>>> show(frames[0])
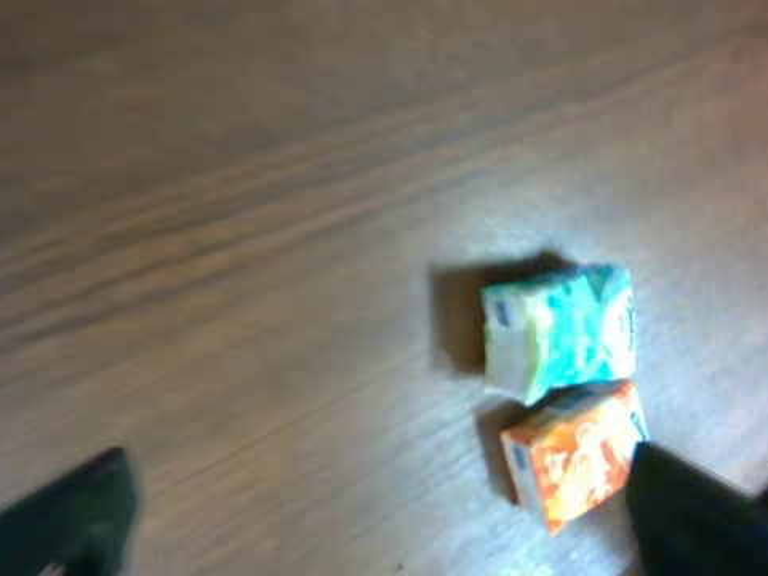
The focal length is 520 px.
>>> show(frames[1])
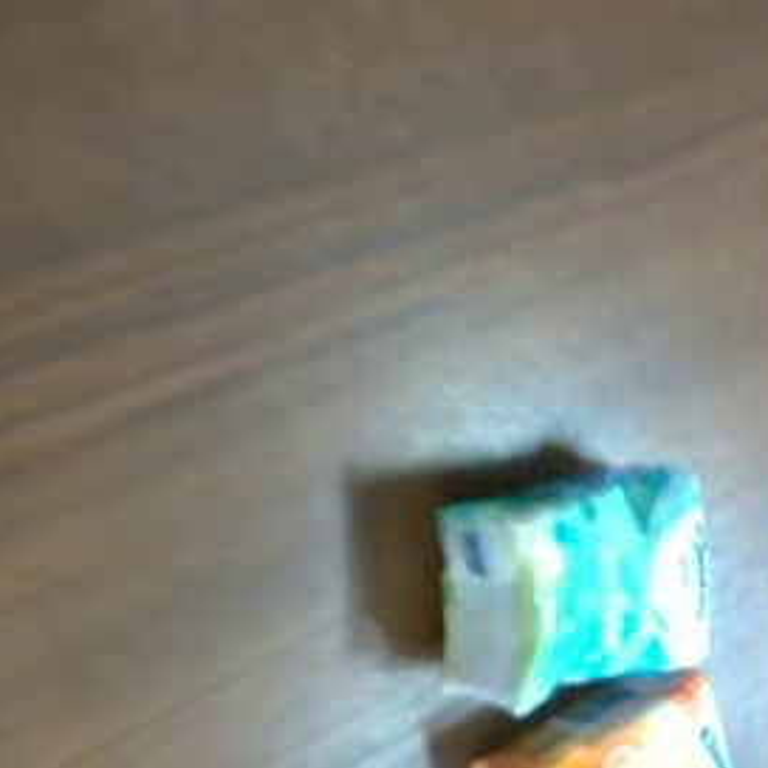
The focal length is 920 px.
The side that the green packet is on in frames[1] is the right.
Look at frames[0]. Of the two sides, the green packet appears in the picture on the right.
